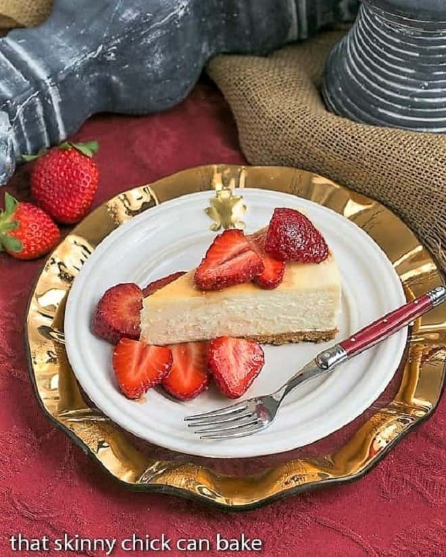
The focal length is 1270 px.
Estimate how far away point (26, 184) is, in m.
0.849
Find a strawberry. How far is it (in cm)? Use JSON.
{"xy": [65, 180], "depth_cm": 81.1}
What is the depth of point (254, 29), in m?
0.895
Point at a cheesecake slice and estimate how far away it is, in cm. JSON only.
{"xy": [247, 309], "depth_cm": 73.3}
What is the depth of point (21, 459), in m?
0.712
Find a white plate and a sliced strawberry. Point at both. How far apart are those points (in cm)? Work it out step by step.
White plate: pixel (184, 250), depth: about 79.0 cm
Sliced strawberry: pixel (228, 262), depth: about 72.0 cm
Offset across the image: about 2.8 cm
Depth offset = 79.0 - 72.0 = 7.0 cm
Total distance = sqrt(offset across the image^2 + depth offset^2) = sqrt(2.8^2 + 7.0^2) = 7.5 cm
